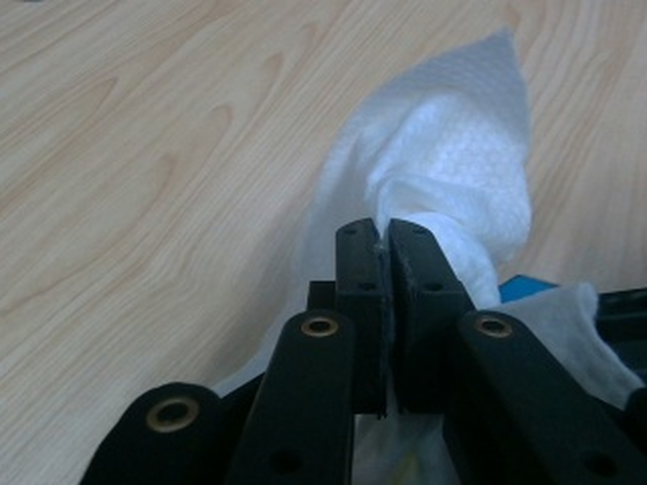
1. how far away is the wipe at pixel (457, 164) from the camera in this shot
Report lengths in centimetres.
Estimated at 15.0 cm.
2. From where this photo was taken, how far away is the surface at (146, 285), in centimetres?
Roughly 18.5 cm.
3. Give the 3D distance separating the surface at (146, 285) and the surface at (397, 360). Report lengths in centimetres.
roughly 13.4 cm
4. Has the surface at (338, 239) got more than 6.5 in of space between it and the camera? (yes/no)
No.
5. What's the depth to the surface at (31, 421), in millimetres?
Roughly 159 mm.
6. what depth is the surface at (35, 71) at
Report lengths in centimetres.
Close to 24.1 cm.
